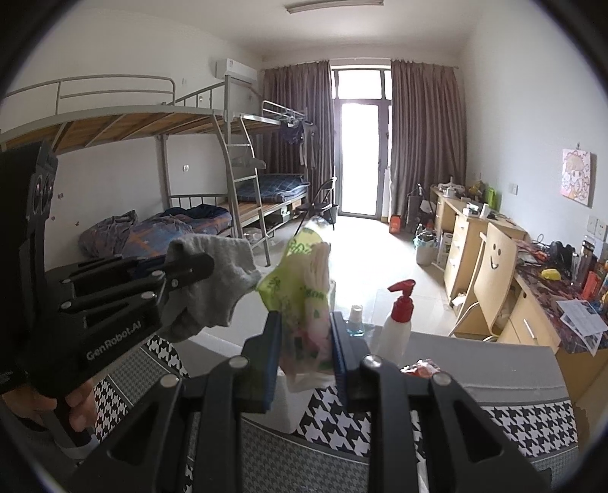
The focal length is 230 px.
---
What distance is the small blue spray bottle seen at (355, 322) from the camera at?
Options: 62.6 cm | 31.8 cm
31.8 cm
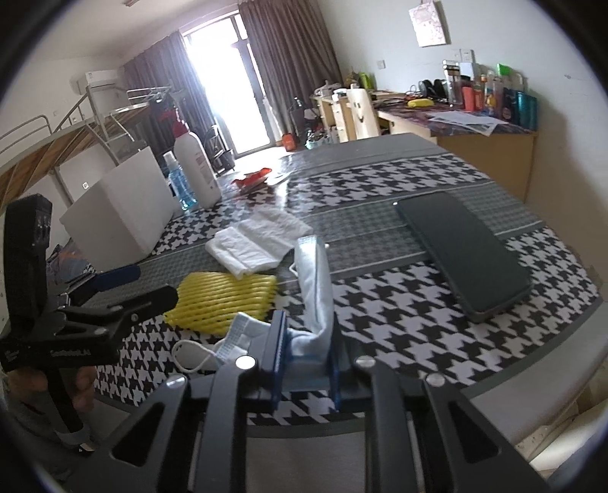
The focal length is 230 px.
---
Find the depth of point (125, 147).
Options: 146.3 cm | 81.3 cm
146.3 cm
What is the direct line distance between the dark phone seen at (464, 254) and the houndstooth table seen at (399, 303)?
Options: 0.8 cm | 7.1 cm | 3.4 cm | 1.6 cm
7.1 cm
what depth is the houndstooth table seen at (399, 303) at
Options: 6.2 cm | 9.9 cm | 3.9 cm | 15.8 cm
15.8 cm
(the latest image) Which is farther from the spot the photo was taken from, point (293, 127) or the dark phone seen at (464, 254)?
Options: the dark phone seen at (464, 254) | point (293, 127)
point (293, 127)
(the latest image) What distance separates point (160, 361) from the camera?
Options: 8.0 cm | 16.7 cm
16.7 cm
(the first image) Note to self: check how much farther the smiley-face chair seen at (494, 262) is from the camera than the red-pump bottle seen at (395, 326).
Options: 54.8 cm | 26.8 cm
54.8 cm
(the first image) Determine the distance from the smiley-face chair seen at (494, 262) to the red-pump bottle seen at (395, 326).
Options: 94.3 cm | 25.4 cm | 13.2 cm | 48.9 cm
94.3 cm
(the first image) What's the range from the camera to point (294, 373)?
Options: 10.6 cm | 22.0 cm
10.6 cm
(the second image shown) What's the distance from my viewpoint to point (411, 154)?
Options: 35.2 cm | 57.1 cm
35.2 cm
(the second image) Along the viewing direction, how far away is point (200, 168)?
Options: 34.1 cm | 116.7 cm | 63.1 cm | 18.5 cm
34.1 cm
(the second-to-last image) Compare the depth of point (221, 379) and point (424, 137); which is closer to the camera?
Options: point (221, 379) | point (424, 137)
point (221, 379)
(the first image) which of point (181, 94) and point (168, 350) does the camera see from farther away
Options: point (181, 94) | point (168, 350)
point (181, 94)
